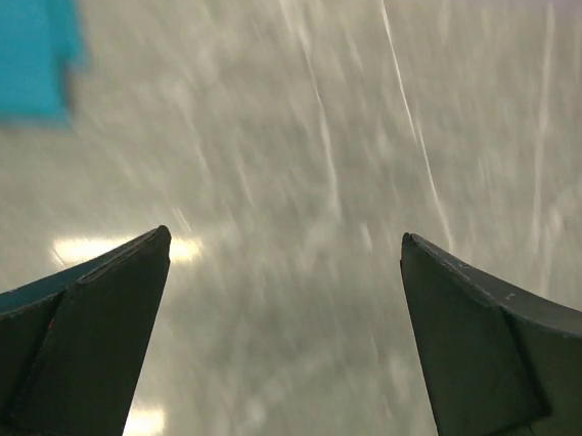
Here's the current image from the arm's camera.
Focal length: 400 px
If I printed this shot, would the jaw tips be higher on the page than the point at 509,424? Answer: yes
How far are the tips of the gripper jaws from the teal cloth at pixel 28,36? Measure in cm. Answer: around 33.3 centimeters
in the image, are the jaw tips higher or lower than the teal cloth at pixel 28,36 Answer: lower
